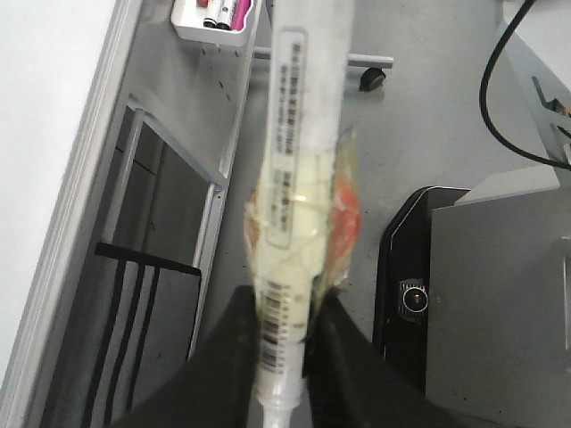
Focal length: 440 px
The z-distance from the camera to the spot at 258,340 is 10 cm.
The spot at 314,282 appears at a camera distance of 9 cm.
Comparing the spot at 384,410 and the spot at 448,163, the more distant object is the spot at 448,163.
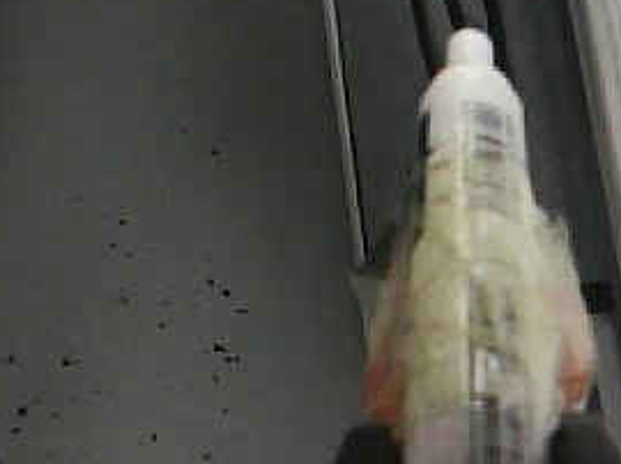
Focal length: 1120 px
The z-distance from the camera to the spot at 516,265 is 12 cm.
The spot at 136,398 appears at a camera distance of 110 cm.
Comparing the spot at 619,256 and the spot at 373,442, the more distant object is the spot at 619,256.
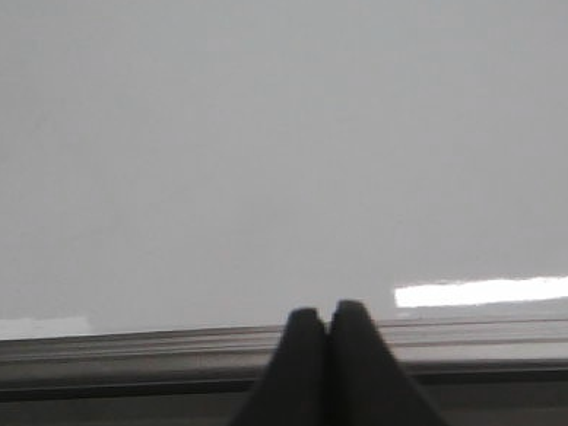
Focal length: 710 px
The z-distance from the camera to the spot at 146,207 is 33 cm.
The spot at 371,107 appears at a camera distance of 31 cm.
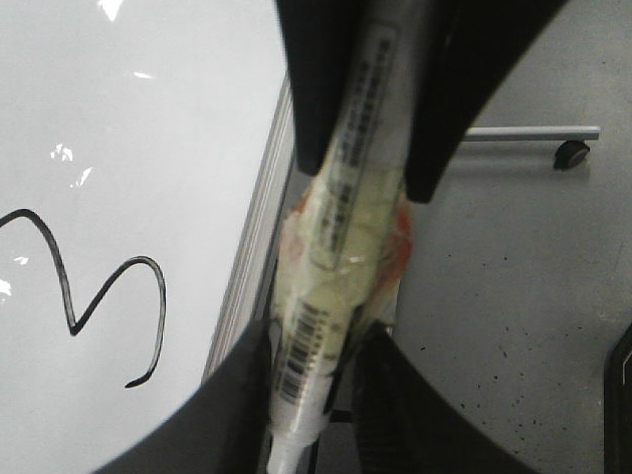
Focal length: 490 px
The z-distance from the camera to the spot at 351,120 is 8 cm.
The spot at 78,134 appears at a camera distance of 25 cm.
